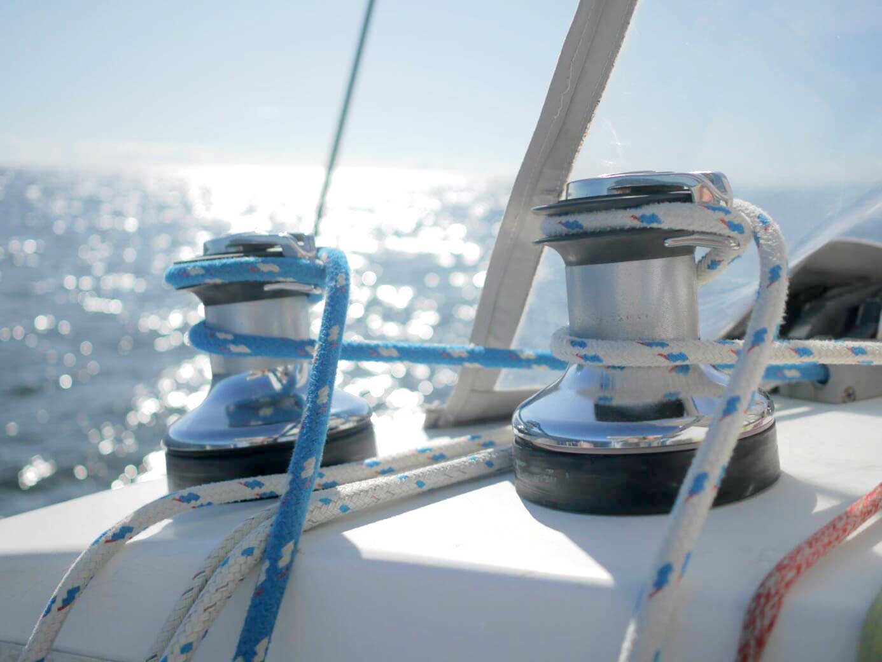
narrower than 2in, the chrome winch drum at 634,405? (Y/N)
N.
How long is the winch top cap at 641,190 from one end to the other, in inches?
3.9in.
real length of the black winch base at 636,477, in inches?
5.3in.
